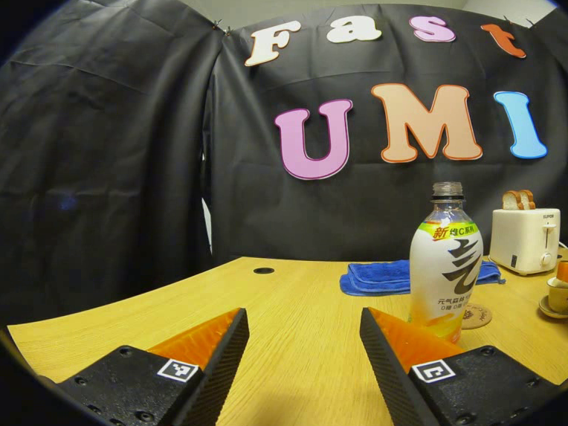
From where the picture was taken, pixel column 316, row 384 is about 7 inches away.
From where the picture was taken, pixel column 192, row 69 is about 33 inches away.
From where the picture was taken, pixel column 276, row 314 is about 14 inches away.
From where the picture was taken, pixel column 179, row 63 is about 30 inches away.
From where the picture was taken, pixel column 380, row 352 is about 4 inches away.
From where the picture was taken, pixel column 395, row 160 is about 28 inches away.
